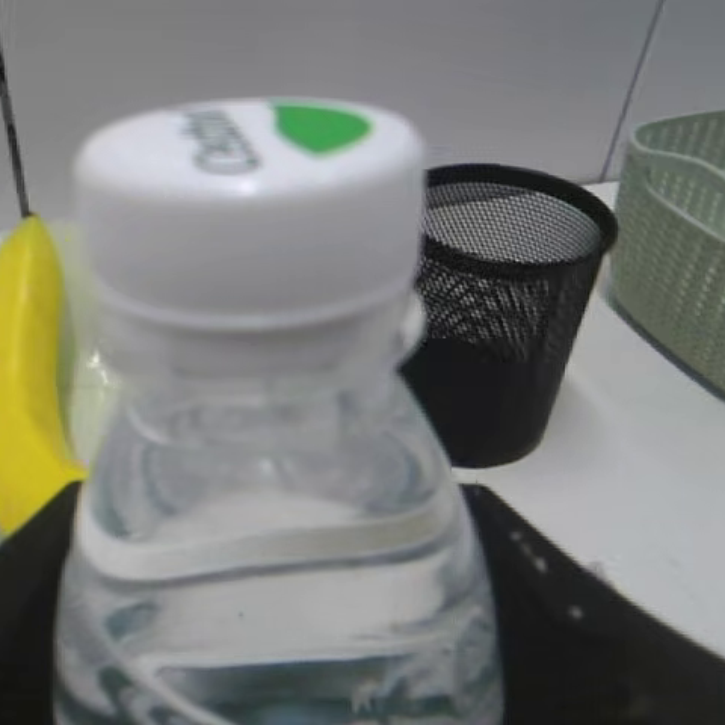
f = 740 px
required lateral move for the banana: left
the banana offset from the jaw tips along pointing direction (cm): 12.7
